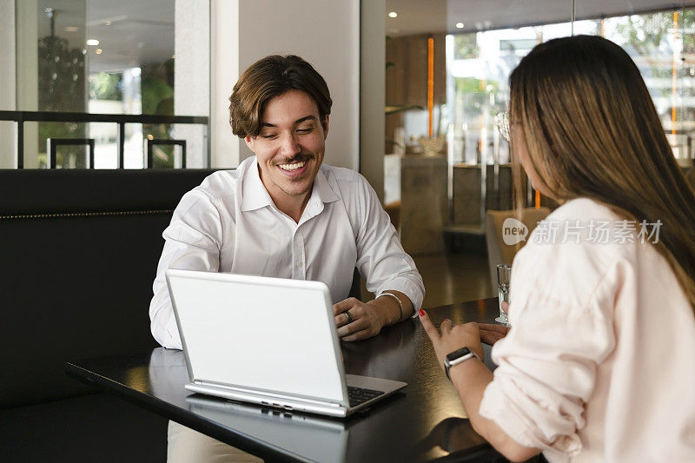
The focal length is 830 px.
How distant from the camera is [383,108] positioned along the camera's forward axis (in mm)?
3686

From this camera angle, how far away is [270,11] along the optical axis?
10.7 ft

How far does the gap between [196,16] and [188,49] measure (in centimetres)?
14

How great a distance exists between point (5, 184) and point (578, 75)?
1.67 meters

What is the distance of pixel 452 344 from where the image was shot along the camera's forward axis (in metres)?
1.34

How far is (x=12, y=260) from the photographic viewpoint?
2227 millimetres

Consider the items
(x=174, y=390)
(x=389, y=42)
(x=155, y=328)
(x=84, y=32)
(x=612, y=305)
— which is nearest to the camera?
(x=612, y=305)

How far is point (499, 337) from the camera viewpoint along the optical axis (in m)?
1.53

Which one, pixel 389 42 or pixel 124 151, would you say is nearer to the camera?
pixel 124 151

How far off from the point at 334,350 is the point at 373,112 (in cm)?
260

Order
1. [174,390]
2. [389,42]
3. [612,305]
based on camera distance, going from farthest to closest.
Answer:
1. [389,42]
2. [174,390]
3. [612,305]

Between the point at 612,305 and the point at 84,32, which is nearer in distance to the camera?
the point at 612,305

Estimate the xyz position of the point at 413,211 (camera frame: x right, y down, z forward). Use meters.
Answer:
(0.30, -0.09, 3.72)

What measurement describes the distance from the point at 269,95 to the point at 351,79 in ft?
5.36

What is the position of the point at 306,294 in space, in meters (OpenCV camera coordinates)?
(-0.06, 0.09, 1.19)

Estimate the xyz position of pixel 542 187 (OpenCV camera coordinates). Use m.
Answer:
(0.26, -0.06, 1.11)

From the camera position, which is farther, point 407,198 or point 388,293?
point 407,198

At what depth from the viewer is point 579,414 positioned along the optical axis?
986 mm

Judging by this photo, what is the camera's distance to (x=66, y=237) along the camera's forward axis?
7.67 feet

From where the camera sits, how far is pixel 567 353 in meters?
0.95

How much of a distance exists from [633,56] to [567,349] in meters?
2.54

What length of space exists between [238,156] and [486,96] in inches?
43.4

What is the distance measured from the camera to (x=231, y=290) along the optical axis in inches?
50.2
